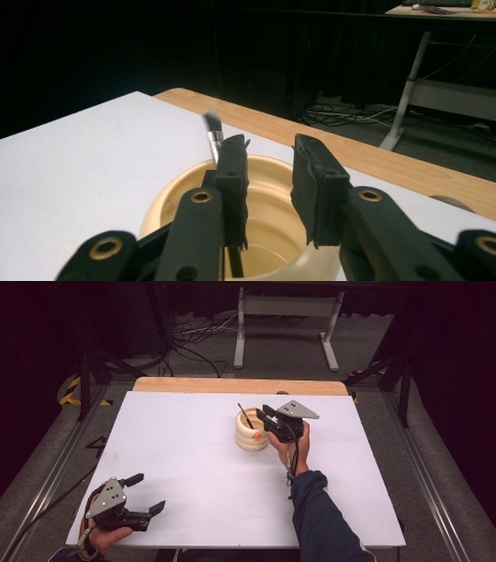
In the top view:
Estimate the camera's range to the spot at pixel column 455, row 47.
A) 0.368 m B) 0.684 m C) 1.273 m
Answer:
C) 1.273 m
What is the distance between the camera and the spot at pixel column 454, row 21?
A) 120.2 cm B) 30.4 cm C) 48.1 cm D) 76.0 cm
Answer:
D) 76.0 cm
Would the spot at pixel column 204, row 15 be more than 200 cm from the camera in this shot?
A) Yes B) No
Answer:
B) No
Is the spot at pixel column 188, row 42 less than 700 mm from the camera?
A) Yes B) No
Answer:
B) No
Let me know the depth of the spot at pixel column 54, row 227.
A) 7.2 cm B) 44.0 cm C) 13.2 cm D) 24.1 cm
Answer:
D) 24.1 cm
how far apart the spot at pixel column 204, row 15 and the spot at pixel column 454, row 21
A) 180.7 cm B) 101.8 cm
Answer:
B) 101.8 cm
